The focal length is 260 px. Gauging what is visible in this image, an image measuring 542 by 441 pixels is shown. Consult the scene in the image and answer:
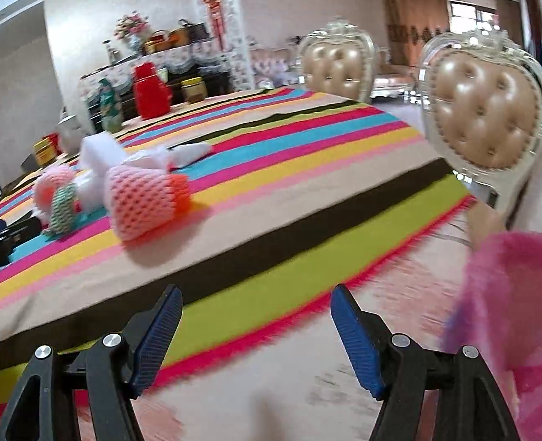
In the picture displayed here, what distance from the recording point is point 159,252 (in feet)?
0.77

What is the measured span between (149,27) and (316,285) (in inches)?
126.01

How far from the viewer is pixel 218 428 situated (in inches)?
4.21

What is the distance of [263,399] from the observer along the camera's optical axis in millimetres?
121

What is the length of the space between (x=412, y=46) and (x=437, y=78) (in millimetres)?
4828

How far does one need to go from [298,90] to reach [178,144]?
53.9 centimetres

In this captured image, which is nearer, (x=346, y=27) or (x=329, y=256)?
(x=329, y=256)

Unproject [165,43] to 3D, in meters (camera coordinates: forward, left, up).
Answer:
(2.123, 1.104, 1.926)

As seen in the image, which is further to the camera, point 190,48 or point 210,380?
point 190,48

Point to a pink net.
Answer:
(145, 202)

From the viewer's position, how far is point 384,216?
0.789 ft

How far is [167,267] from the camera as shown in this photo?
21.8 cm

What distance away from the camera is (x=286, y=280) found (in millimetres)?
193

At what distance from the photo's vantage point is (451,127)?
0.69 m

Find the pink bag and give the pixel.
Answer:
(534,333)

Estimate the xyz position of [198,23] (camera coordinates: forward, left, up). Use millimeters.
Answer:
(2224, 794, 2263)

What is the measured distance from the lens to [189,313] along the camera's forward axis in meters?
0.17

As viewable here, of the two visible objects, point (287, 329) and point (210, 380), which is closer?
point (210, 380)

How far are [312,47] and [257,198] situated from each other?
52.35 inches

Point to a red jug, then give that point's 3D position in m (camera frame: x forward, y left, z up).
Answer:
(149, 91), at (0.831, 0.468, 0.506)
